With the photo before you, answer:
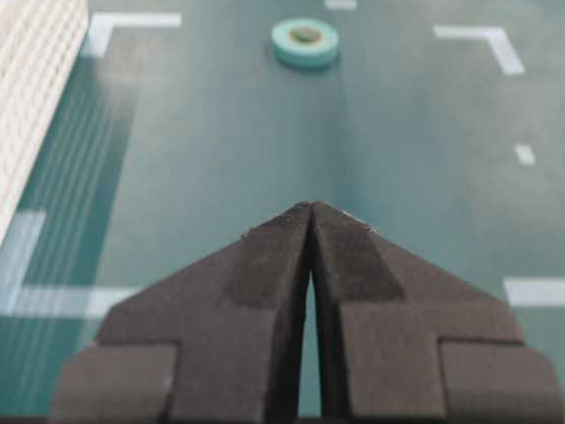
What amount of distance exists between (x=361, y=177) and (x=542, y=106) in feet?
0.557

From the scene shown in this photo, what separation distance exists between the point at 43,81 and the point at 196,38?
0.147 metres

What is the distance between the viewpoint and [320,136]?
44.2 cm

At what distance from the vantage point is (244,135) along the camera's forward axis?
438 mm

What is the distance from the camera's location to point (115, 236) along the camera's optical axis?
0.368 metres

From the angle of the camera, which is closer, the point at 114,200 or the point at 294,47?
the point at 114,200

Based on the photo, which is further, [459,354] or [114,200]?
[114,200]

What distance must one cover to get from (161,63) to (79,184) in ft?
0.456

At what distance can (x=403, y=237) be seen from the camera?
0.382 m

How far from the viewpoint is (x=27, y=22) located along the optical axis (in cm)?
36.7

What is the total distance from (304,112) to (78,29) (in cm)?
18.4

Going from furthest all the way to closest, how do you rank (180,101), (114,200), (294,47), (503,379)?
(294,47), (180,101), (114,200), (503,379)

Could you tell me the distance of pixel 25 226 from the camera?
36.9 cm

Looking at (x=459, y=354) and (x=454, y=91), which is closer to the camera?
(x=459, y=354)

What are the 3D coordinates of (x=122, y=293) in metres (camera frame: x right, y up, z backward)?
(-0.084, -0.043, -0.341)

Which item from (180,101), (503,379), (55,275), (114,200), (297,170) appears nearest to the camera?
(503,379)

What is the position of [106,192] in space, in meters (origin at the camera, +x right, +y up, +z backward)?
(-0.106, 0.012, -0.392)

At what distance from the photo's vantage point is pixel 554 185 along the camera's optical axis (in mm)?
423

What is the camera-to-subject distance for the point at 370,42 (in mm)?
532

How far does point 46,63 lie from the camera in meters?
0.410

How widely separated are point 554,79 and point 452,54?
0.082 meters

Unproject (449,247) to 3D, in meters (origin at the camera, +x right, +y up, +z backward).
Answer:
(0.097, -0.021, -0.378)

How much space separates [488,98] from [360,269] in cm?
42.4
